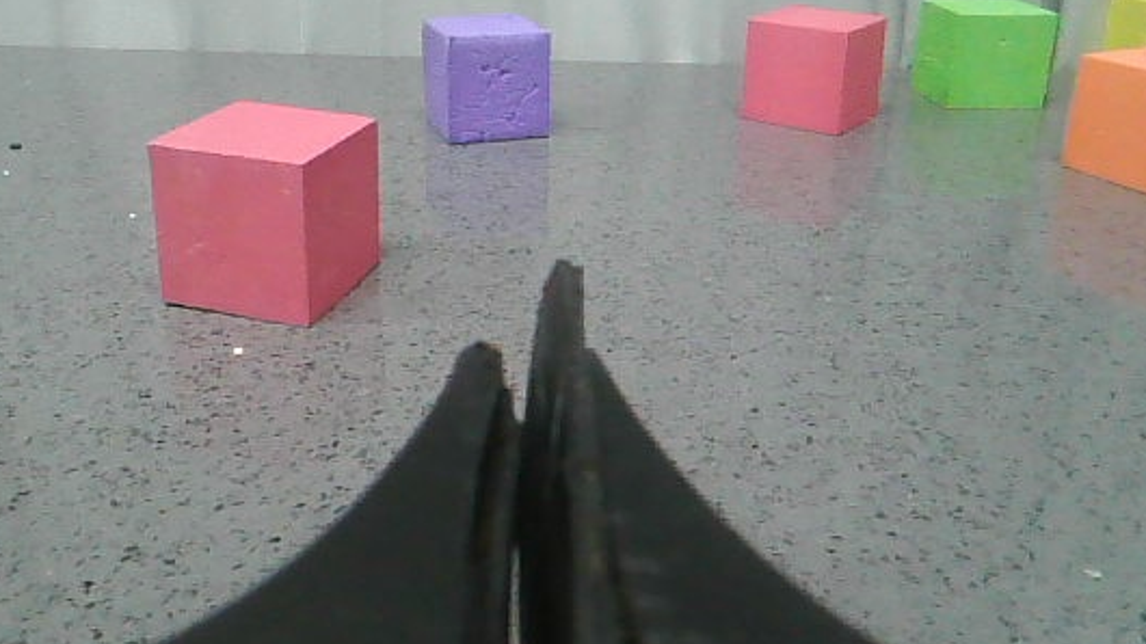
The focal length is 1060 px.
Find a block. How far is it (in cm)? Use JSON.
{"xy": [267, 186], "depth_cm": 35.9}
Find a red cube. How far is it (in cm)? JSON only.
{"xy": [814, 61], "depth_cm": 60.3}
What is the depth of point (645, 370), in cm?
34.6
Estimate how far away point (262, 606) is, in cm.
6.7
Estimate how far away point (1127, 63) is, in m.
0.520
